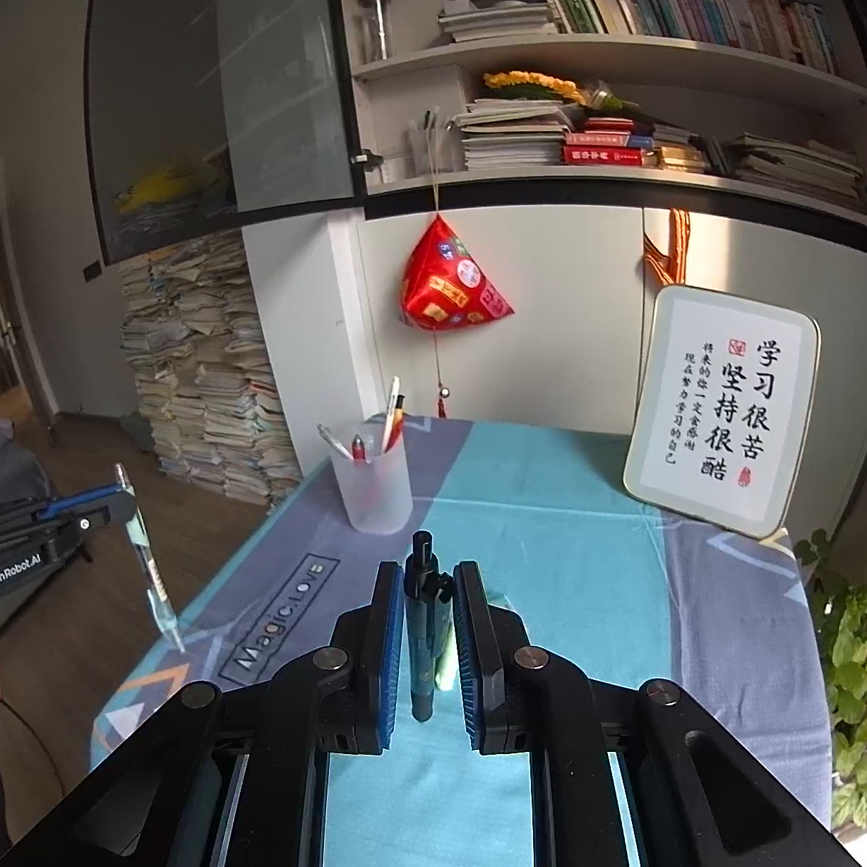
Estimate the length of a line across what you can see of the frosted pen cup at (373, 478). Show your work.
Actual size ≈ 7.0 cm
Endpoints: (338, 484), (408, 474)
Apparent size = sqrt((408 - 338)^2 + (484 - 474)^2) = 71 px
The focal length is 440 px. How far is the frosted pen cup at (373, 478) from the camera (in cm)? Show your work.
Depth = focal length * actual size / apparent size = 440 * 7.0 / 71 = 43.4 cm
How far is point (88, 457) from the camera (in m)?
1.949
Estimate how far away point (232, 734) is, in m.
0.060
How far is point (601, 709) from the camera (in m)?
0.065
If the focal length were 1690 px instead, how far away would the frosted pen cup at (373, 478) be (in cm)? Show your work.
Depth = focal length * actual size / apparent size = 1690 * 7.0 / 71 = 166.6 cm
